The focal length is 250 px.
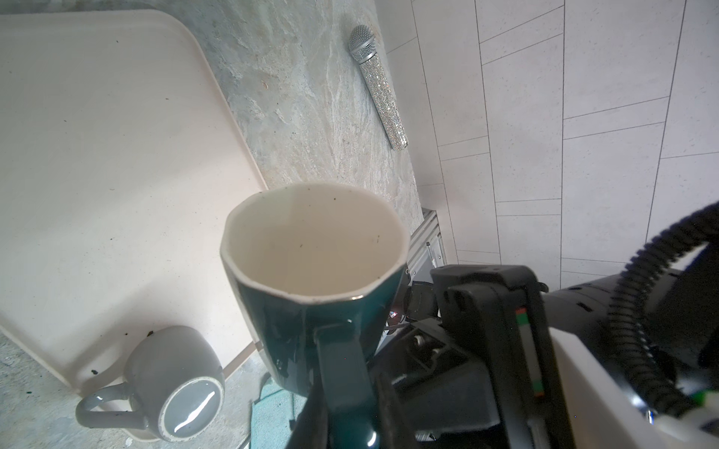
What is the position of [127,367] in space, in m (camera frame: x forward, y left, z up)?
(0.256, 0.227, -0.126)

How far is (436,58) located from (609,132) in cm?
35.7

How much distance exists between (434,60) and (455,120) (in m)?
0.133

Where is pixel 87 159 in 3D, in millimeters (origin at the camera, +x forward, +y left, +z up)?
(235, 245, 67)

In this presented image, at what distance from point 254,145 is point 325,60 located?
20.5cm

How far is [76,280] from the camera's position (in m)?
0.234

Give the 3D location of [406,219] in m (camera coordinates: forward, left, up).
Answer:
(0.645, -0.146, 0.037)

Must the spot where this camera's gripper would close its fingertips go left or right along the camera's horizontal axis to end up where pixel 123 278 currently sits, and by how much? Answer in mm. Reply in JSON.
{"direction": "left", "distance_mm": 232}

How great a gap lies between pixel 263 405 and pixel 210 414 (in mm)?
160

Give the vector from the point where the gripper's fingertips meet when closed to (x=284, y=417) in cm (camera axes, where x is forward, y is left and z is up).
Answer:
(30.2, 10.3, -21.8)

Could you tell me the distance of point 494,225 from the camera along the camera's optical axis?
66.8cm

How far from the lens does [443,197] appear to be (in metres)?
0.719

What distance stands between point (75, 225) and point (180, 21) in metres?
0.231

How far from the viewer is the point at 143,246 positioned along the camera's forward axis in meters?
0.268

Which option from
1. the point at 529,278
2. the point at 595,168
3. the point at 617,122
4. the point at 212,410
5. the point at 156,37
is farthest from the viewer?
the point at 595,168

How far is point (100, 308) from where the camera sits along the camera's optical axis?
246 millimetres

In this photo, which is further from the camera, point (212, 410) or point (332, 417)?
point (212, 410)

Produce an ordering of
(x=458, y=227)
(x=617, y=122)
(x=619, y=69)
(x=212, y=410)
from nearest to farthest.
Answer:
(x=212, y=410)
(x=619, y=69)
(x=617, y=122)
(x=458, y=227)

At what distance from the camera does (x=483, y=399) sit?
10.8cm

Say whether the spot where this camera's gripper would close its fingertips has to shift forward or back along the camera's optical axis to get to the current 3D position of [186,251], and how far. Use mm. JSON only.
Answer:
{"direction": "forward", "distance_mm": 201}

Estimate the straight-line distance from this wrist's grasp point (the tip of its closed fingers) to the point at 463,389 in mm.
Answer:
52

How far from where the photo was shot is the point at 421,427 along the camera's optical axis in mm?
107

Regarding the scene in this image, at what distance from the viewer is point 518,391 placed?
108mm

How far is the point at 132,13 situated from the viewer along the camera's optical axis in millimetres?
253

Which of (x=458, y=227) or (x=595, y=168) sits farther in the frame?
(x=458, y=227)

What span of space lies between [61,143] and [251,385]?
0.336 metres

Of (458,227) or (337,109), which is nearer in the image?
(337,109)
